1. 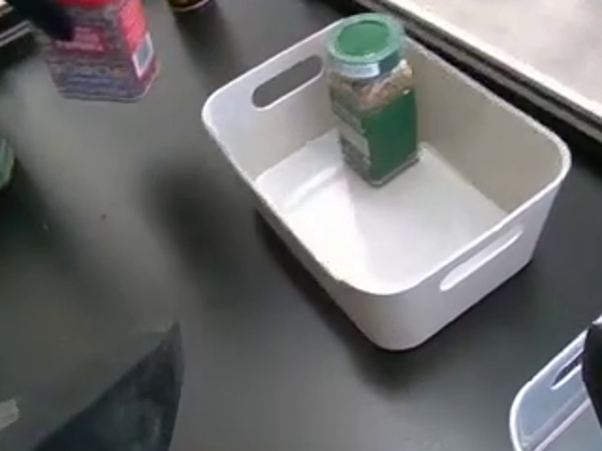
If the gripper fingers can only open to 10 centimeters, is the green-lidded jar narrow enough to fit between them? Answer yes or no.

yes

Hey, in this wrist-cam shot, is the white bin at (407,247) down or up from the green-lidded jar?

down

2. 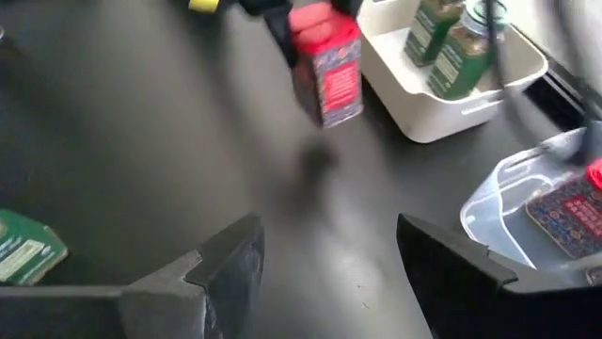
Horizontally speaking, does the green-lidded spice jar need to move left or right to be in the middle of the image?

left

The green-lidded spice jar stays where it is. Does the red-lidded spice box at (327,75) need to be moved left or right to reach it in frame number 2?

right

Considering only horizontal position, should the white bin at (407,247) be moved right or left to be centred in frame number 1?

left

